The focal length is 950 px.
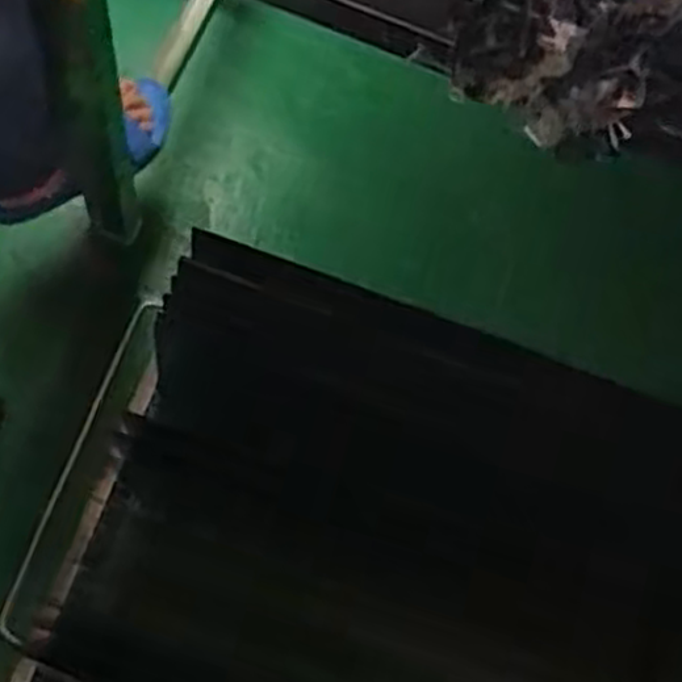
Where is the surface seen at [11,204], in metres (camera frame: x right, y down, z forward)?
(-0.323, -0.134, 0.894)

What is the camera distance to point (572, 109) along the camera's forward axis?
0.47m

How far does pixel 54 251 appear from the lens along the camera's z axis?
108.2 cm

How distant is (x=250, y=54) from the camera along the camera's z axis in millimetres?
1181

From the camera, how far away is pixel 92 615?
2.779 ft

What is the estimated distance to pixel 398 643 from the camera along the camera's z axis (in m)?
0.89

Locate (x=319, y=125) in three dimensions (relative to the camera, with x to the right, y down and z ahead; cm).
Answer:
(-2.9, -27.4, 119.9)

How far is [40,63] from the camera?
28.28 inches

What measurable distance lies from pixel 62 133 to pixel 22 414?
1.359 ft

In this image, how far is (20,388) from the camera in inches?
43.23

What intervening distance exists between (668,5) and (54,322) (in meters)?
0.84

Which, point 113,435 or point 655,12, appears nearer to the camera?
point 655,12

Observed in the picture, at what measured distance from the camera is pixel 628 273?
1.22 meters

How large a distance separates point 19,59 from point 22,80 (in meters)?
0.03

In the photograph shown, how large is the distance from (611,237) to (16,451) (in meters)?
0.77

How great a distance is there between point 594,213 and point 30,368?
0.71 m

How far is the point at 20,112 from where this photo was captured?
0.77m

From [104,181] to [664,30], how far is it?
57.8 centimetres

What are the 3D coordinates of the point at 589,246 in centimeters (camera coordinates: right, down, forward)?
(30.4, -11.8, 120.5)
